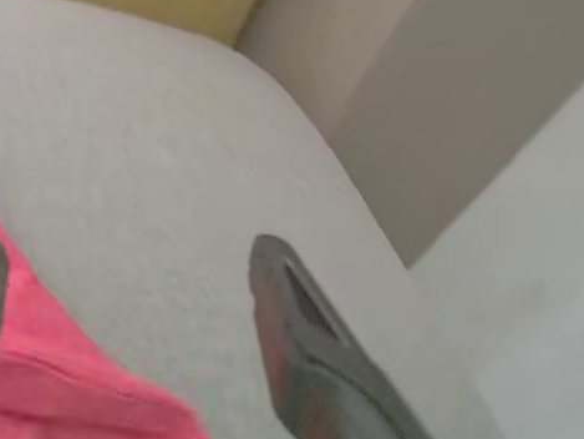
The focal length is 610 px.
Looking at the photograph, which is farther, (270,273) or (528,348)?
(528,348)

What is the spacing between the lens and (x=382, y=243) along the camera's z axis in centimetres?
42.5

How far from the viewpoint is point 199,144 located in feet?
1.269

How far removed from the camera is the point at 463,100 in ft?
2.165

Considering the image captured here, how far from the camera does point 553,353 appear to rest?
70.6cm

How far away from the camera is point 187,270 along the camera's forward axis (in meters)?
0.302

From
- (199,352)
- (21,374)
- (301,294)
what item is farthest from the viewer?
(199,352)

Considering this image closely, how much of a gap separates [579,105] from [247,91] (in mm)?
381

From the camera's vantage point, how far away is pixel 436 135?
68.6cm

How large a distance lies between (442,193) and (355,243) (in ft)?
1.280

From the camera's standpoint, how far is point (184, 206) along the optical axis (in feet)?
1.093

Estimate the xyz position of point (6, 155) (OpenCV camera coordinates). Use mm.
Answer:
(-140, -32, 284)

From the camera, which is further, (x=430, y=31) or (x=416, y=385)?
(x=430, y=31)

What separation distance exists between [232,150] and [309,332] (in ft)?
1.049

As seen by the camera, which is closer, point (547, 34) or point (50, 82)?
point (50, 82)

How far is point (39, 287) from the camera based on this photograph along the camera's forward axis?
0.765 feet

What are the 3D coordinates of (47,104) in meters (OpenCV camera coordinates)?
(-0.137, -0.067, 0.330)

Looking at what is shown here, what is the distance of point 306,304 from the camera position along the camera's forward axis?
95mm

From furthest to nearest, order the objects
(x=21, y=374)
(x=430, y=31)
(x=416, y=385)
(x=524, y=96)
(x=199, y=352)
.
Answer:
(x=524, y=96)
(x=430, y=31)
(x=416, y=385)
(x=199, y=352)
(x=21, y=374)

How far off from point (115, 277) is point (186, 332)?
0.041 m

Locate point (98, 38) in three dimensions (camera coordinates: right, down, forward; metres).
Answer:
(-0.136, -0.131, 0.422)

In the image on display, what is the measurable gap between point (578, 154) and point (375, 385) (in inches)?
26.59

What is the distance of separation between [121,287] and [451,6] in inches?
16.20
